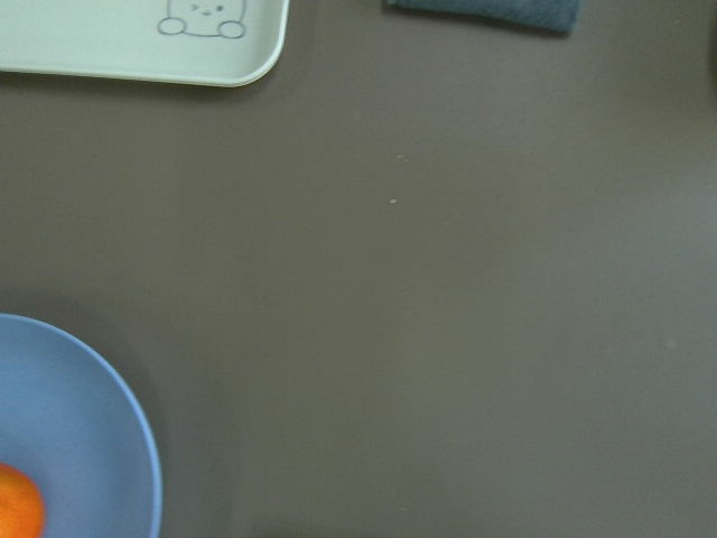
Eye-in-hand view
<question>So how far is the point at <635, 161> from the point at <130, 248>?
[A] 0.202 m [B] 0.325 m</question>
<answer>[B] 0.325 m</answer>
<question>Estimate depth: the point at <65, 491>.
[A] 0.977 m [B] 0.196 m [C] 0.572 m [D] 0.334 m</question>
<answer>[D] 0.334 m</answer>
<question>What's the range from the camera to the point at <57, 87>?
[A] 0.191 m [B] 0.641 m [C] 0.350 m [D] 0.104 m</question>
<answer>[C] 0.350 m</answer>
